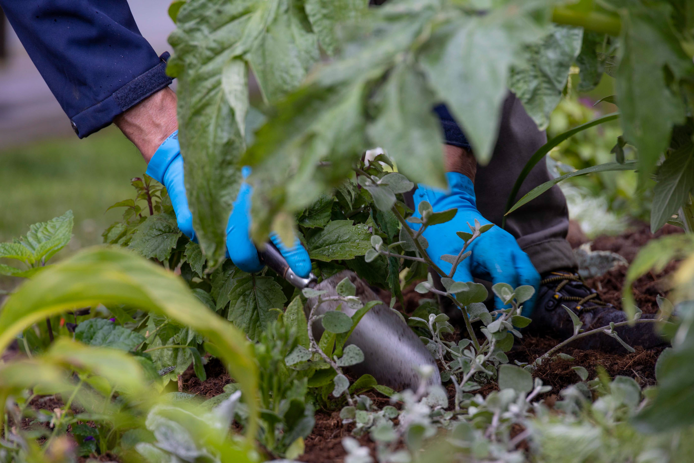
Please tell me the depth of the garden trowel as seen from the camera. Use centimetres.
60.0
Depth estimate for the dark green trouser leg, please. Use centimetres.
96.8
